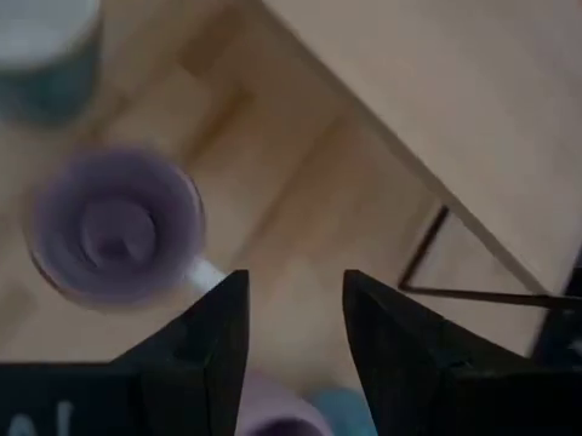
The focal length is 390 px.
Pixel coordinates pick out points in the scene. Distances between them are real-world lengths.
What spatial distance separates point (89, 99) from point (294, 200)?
18.0 cm

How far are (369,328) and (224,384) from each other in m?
0.03

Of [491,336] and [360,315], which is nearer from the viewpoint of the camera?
[360,315]

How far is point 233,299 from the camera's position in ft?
0.27

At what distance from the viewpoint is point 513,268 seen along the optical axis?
249mm

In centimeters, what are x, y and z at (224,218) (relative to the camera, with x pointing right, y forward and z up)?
(-5.4, 31.7, 0.0)

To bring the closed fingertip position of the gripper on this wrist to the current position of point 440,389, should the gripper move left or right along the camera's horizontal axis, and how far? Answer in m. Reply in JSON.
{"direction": "right", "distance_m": 0.020}

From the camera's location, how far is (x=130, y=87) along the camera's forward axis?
0.29 meters

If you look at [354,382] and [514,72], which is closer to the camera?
[514,72]

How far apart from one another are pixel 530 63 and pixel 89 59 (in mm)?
277

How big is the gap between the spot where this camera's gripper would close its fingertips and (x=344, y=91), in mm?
134

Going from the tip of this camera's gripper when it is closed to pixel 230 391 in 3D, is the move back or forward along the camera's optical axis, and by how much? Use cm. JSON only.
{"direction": "back", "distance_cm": 3.0}

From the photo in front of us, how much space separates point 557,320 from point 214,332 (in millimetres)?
530

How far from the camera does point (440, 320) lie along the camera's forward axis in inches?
2.91

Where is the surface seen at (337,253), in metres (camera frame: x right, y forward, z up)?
(0.042, 0.359, -0.032)

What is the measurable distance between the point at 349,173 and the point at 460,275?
0.542 feet

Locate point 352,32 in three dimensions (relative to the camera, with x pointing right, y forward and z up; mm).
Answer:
(32, 210, 98)

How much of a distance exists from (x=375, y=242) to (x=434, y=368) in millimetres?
320

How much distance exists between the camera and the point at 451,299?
413mm

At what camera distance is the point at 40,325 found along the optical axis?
25.4 centimetres

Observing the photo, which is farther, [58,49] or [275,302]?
[275,302]

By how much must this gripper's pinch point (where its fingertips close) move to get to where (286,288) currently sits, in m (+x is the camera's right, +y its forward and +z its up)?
(-0.007, 0.225, -0.040)

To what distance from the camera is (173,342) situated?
63mm

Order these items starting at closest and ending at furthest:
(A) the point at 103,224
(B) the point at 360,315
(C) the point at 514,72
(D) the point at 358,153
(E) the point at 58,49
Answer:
(B) the point at 360,315
(E) the point at 58,49
(A) the point at 103,224
(C) the point at 514,72
(D) the point at 358,153

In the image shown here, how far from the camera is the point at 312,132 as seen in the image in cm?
35.8

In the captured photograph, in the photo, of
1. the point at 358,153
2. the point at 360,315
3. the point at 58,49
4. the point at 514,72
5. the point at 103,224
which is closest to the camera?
the point at 360,315

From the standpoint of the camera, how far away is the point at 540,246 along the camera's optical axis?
10.06 inches
